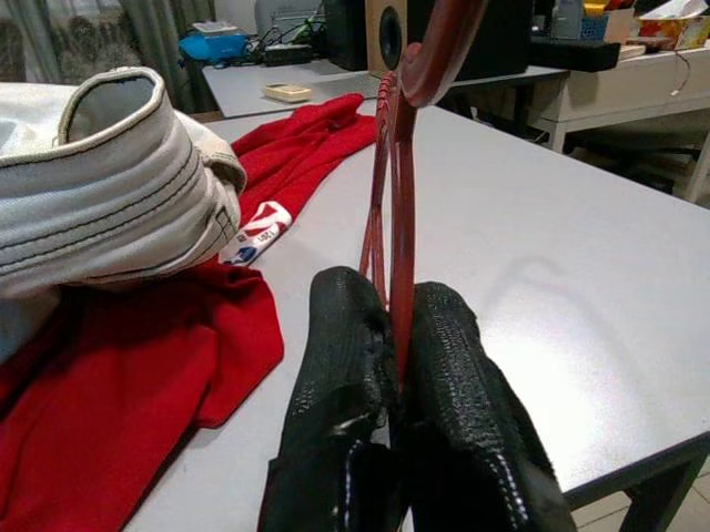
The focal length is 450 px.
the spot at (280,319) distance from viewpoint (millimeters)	262
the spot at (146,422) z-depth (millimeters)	185
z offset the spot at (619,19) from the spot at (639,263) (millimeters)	605
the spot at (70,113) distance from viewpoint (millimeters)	202
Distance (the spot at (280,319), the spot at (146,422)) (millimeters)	94
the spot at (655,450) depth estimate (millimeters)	187
